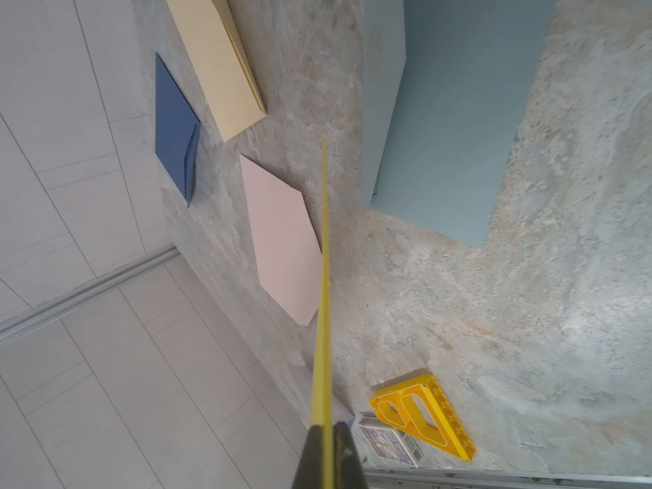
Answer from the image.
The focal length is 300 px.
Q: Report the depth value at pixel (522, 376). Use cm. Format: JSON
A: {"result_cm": 24.0}
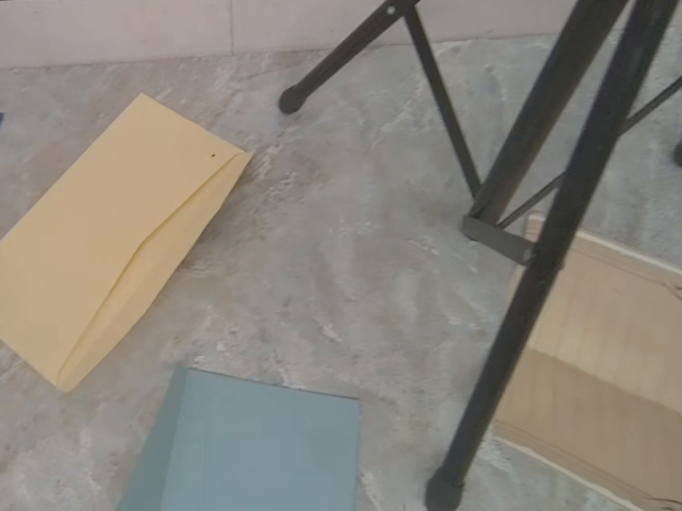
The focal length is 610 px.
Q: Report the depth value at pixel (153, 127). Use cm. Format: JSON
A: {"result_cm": 49.0}
